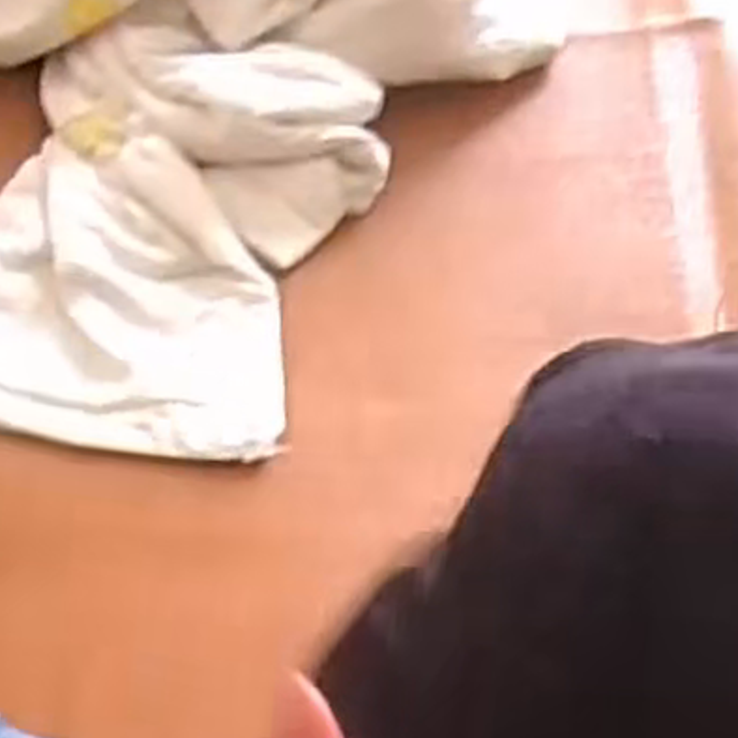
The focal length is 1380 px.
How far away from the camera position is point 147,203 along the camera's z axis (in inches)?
35.25

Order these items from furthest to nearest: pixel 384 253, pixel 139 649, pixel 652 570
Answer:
pixel 384 253
pixel 139 649
pixel 652 570

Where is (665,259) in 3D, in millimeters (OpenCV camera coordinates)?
(180, -66, 884)

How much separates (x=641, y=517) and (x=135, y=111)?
2.386ft

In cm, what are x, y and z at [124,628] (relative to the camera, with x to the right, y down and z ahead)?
(-12.6, 13.3, 69.4)

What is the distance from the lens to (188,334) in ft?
2.723

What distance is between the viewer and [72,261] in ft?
2.830

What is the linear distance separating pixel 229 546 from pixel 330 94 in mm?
332

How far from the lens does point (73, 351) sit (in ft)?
2.681

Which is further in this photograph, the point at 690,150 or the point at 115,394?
the point at 690,150

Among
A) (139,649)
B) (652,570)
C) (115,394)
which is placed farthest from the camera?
(115,394)

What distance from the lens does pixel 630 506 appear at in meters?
0.280

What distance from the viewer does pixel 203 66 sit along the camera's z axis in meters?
0.914

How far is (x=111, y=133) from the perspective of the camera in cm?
93.1

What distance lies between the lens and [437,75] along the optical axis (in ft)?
3.209

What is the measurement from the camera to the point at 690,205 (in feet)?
3.025

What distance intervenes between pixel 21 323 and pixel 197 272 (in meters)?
0.115

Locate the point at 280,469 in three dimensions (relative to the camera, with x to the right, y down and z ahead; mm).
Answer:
(-50, 56, 761)

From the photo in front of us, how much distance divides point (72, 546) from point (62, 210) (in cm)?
26.2

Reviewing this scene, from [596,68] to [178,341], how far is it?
391 mm

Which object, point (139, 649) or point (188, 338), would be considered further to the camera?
point (188, 338)

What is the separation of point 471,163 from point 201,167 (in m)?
0.184
